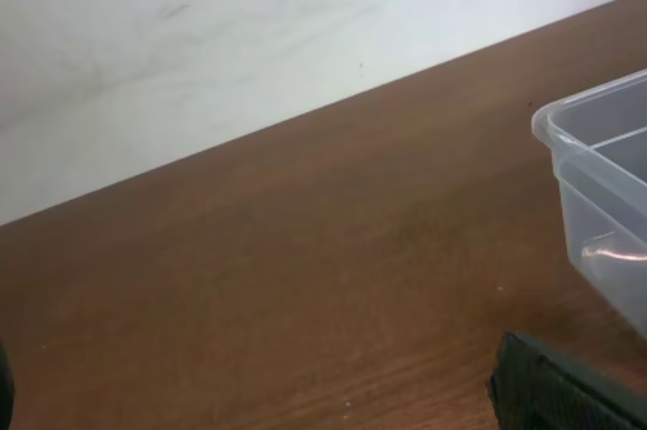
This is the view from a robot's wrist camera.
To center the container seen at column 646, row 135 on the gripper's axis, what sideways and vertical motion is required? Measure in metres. To line the gripper up with the container seen at column 646, row 135 in its own frame, it should move 0.220 meters right and 0.026 meters down.
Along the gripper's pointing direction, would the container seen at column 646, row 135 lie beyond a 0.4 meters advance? nope
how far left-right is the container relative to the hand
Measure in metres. With respect to the gripper tips, the lateral displacement of the container is 0.220 meters right.
